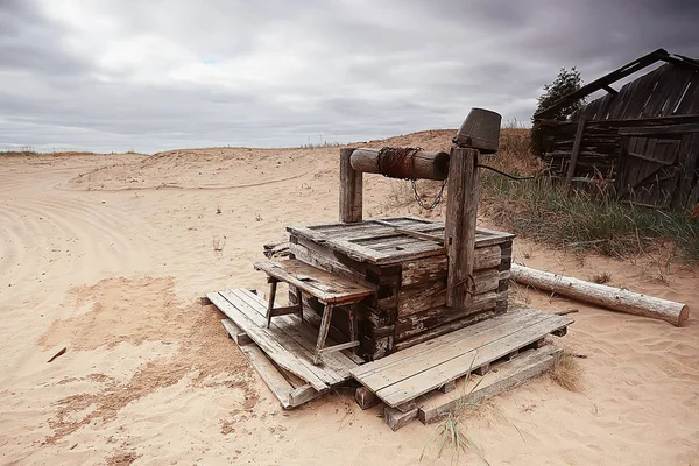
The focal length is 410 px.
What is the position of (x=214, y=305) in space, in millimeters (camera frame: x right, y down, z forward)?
(-1650, 893, 5066)

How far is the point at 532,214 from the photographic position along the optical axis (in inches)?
290

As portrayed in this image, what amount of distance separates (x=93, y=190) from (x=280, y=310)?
12.5m

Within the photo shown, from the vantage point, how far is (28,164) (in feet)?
65.1

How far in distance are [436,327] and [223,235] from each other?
226 inches

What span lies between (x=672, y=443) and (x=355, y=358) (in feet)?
7.35

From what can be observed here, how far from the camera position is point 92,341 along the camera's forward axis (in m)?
4.21

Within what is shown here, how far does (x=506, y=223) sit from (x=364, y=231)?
4206 millimetres

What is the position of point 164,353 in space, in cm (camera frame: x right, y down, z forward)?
(-178, 116, 399)

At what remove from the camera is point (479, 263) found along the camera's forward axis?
3.74m

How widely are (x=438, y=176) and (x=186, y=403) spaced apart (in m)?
2.68

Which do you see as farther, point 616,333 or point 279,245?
point 279,245

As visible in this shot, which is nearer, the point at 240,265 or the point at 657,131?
the point at 240,265

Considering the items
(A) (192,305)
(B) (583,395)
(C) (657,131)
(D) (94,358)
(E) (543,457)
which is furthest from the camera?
(C) (657,131)

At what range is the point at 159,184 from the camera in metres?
13.9

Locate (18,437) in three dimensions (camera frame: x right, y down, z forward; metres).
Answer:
(-2.26, 1.40, 2.82)

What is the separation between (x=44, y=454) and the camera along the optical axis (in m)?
2.66

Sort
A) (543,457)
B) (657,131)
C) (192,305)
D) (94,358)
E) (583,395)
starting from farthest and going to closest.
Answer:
1. (657,131)
2. (192,305)
3. (94,358)
4. (583,395)
5. (543,457)

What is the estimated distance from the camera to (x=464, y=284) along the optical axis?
3479 mm

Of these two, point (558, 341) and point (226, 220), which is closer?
point (558, 341)

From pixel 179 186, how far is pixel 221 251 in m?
7.06

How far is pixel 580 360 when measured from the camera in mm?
3879

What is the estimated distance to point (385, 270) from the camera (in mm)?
3180
